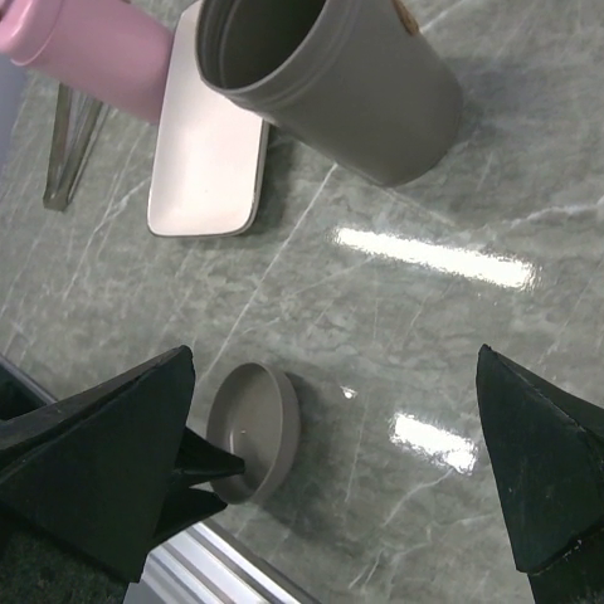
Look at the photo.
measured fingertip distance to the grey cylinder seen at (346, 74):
17.7 centimeters
